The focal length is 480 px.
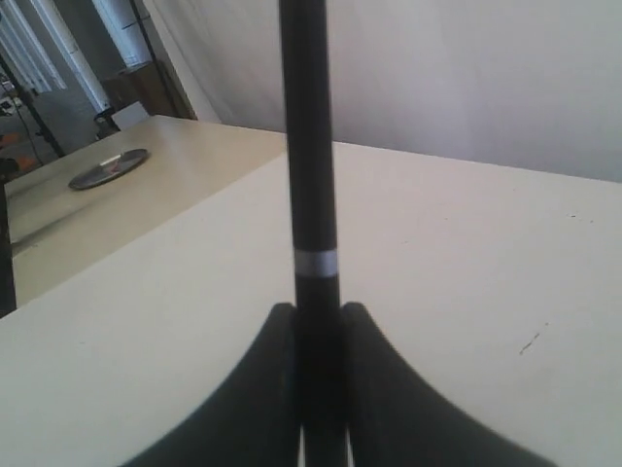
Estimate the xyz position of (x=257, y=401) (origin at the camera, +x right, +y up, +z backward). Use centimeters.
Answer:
(-0.9, -3.1, -7.8)

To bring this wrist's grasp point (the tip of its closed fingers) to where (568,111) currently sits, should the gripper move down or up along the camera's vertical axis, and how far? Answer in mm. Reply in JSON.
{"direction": "up", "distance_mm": 157}

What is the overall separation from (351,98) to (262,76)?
1.350 ft

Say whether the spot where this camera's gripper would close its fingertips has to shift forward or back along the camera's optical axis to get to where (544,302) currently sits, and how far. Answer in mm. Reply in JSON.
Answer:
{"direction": "forward", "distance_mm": 335}

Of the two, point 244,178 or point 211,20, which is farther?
point 211,20

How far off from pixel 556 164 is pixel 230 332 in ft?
1.563

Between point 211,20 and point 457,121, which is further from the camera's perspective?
point 211,20

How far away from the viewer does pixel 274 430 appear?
0.074m

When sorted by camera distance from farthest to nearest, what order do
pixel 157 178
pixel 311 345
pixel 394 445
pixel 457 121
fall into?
pixel 157 178
pixel 457 121
pixel 311 345
pixel 394 445

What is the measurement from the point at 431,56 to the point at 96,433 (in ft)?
2.102

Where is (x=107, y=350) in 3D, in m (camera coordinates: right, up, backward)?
(-0.248, -0.170, -0.592)

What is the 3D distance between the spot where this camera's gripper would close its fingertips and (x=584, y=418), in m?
0.319

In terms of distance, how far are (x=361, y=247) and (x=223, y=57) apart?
955 millimetres

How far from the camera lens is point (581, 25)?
1.716ft

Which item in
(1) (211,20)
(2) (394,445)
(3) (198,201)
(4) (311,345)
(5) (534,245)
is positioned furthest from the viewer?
(1) (211,20)

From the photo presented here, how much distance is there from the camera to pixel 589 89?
55.6 centimetres

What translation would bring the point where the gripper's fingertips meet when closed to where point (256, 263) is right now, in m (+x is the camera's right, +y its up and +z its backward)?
(-0.076, -0.036, -0.537)

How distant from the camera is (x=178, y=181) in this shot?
1074 mm

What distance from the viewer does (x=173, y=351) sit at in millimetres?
546

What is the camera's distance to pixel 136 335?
60.1cm

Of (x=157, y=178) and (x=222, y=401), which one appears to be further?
(x=157, y=178)

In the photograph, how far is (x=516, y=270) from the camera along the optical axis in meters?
0.505

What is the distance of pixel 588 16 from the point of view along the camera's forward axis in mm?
512

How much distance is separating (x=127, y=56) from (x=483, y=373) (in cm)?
263.7

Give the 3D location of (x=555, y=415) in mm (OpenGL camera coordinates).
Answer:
(180, -150, -355)

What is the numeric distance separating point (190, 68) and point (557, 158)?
1.317 m

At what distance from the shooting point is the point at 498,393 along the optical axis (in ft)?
1.273
